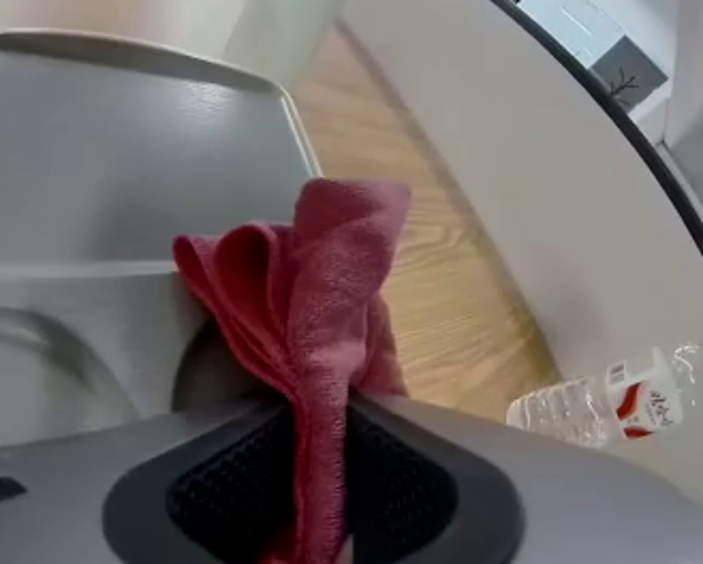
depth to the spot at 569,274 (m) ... 0.403
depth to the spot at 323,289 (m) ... 0.102
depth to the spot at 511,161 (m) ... 0.434
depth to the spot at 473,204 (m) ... 0.488
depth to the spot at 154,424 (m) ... 0.076
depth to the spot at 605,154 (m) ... 0.339
